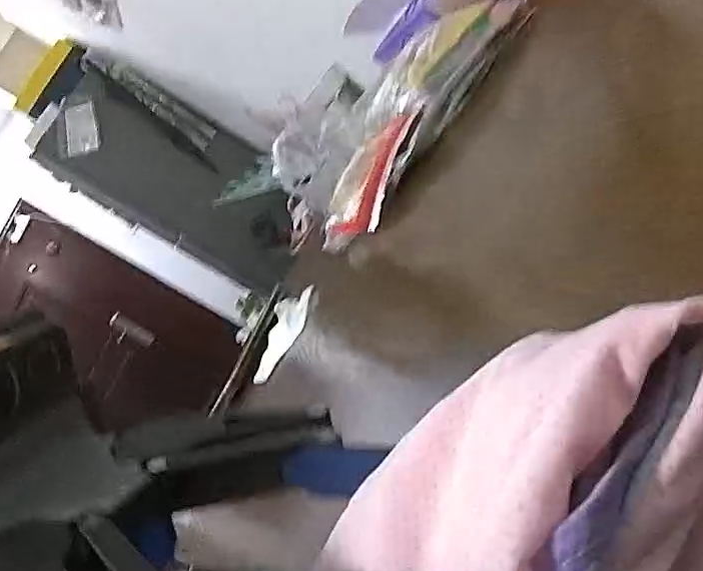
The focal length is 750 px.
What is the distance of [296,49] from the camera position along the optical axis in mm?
1949

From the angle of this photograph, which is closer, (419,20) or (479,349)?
(479,349)

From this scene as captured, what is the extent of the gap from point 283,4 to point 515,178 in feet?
4.815

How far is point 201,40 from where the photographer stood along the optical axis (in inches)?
91.49

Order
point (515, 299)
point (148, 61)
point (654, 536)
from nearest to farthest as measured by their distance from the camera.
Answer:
point (654, 536) → point (515, 299) → point (148, 61)

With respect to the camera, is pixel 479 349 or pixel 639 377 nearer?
pixel 639 377

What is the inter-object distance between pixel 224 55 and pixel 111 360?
9.068 feet

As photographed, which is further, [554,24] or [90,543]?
[554,24]

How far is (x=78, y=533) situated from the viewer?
21.8 centimetres

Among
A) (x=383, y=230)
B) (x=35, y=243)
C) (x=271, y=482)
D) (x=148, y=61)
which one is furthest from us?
(x=35, y=243)

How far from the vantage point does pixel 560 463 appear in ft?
0.396

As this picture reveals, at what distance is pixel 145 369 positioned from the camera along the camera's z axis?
15.184ft

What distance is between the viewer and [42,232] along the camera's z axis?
452.2cm

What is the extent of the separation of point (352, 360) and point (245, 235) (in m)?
2.955

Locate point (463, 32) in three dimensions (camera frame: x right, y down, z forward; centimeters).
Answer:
(9.2, -23.7, 65.8)

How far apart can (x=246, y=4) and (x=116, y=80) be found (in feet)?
5.626

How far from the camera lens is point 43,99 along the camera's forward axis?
334.6cm

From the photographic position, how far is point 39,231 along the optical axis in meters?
4.518

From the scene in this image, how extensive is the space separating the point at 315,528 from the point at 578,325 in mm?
195

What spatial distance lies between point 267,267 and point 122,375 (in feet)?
5.762

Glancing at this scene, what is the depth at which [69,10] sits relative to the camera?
273.2 centimetres

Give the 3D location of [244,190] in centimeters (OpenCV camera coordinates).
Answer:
(-40.8, -36.4, 279.8)

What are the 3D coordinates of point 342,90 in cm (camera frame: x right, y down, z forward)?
(-1.6, -22.8, 85.2)
